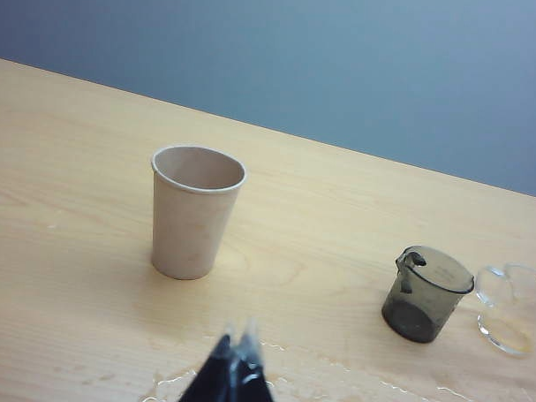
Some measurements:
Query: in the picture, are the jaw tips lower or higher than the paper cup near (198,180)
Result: lower
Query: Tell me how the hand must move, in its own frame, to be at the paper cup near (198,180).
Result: left: 2.3 in, down: 3.2 in, forward: 9.6 in
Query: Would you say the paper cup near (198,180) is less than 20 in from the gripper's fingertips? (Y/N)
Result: Y
